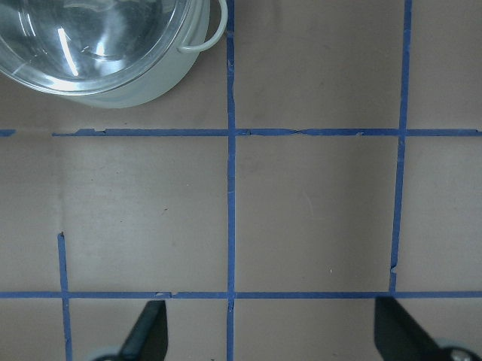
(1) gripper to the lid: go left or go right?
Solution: left
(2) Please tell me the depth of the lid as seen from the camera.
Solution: 41.4 centimeters
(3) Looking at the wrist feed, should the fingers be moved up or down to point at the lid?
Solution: up
